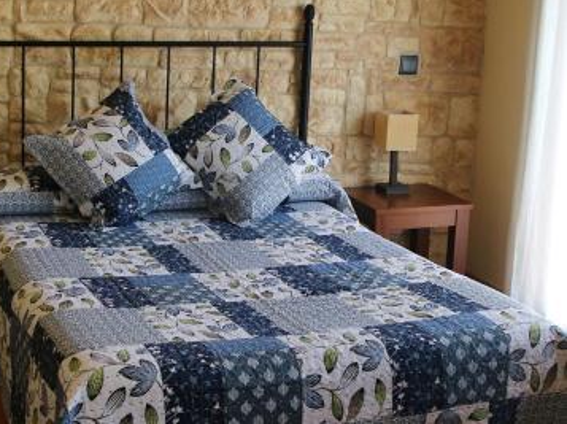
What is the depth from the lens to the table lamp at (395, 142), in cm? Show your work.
Opposite edges: (396, 113), (392, 195)
True size across the line of sight ≈ 38.3 cm
Apparent size = √((396 − 392)² + (195 − 113)²) = 82 px
Focal length ≈ 980 px
Distance from the camera = focal length × true size ÷ apparent size = 980 × 38.3 ÷ 82 = 457.7 cm
